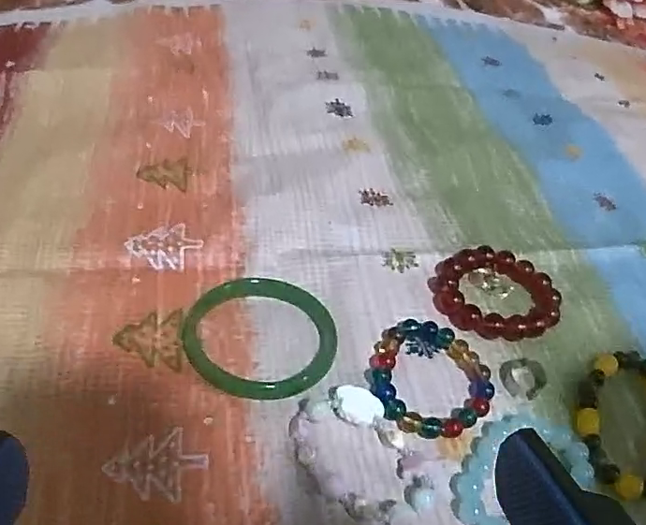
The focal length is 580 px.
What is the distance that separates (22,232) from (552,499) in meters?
0.314

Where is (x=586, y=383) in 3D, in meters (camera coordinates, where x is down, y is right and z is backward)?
(0.061, 0.139, -0.274)

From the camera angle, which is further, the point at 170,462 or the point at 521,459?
the point at 170,462

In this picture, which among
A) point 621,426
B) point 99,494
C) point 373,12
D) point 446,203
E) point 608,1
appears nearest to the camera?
point 99,494

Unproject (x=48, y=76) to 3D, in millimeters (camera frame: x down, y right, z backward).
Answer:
(-166, -236, -444)

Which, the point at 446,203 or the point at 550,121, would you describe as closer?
the point at 446,203

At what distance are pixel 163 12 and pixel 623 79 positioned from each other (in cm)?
54.2

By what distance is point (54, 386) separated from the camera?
0.235 meters

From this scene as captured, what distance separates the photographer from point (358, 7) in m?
0.619

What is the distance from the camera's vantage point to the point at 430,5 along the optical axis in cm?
67.4

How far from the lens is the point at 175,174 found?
360mm

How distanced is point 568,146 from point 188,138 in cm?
31.4

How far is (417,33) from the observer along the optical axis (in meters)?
0.589

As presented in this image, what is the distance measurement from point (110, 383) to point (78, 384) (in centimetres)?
1.5

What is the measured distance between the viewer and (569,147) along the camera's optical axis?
17.94 inches

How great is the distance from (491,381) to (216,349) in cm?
13.4

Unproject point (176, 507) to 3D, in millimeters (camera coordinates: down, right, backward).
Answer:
(94, -55, -201)

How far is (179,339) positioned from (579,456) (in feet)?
0.657

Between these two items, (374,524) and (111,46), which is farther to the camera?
(111,46)

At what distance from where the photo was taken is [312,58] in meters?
0.511

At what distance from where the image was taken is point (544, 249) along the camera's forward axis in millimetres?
354

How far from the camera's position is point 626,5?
82.6cm

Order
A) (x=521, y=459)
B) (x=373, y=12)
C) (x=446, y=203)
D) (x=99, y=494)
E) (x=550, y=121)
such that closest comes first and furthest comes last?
(x=521, y=459) < (x=99, y=494) < (x=446, y=203) < (x=550, y=121) < (x=373, y=12)
